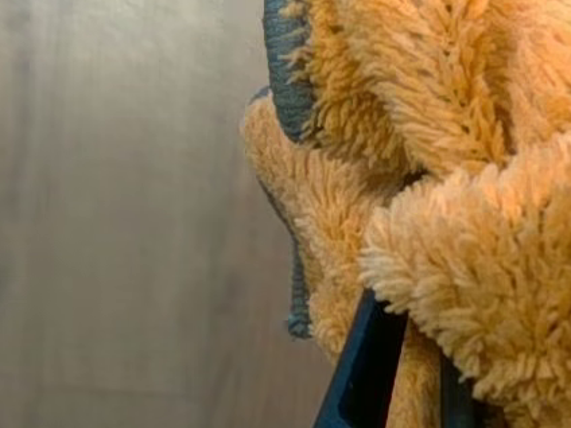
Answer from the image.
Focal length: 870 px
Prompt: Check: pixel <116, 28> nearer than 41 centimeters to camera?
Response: No

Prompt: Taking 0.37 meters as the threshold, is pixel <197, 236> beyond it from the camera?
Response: Yes

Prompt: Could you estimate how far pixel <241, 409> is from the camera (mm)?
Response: 668 millimeters

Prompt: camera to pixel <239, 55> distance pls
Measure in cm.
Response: 68 centimeters

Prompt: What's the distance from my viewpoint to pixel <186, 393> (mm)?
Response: 678 millimeters

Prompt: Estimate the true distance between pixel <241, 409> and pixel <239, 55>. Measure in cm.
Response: 27 centimeters

